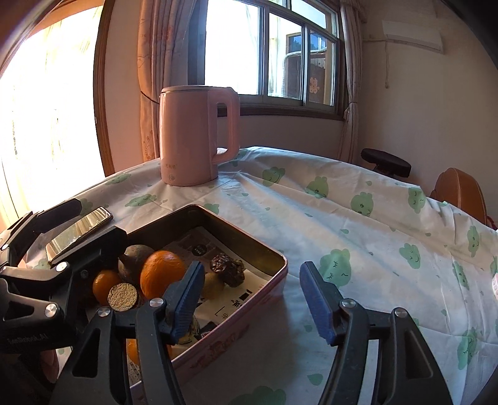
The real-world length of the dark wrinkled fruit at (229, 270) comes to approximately 4 cm.
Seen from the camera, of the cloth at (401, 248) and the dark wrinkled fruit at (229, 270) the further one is the cloth.
